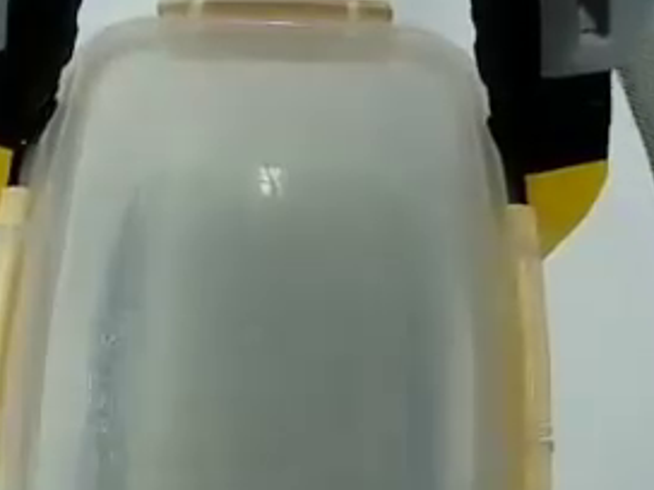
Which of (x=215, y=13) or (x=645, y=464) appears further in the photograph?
(x=645, y=464)

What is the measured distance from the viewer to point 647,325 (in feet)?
0.596

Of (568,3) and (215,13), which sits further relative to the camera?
(215,13)

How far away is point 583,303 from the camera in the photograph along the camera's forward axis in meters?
0.182

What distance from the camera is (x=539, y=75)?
91mm

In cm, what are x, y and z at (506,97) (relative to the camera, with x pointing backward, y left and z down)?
(-9.9, -3.8, -3.2)

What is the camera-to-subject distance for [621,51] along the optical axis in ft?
0.272

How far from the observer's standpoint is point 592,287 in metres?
0.185

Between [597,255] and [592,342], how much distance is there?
37mm

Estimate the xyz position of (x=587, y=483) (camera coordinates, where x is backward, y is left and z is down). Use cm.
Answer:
(-15.5, -9.9, 8.3)

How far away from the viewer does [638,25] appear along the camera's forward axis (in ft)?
0.254

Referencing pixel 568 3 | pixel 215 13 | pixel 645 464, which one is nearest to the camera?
pixel 568 3

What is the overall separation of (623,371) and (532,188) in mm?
110

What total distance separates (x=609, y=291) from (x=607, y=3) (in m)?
0.141

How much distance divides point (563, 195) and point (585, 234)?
96 millimetres

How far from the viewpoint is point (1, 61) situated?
0.086 metres

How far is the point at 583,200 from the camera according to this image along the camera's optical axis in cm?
11.4
